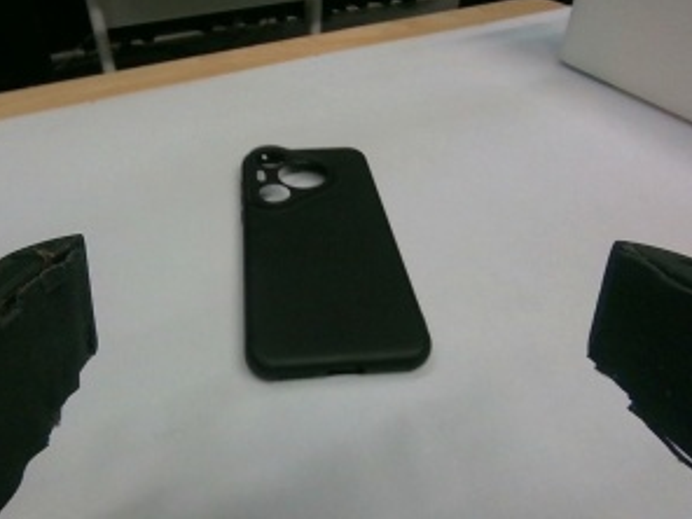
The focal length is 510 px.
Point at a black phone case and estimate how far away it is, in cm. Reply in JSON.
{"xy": [328, 265], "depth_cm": 24.4}
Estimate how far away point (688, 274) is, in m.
0.075
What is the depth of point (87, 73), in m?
1.926
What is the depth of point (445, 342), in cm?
22.1
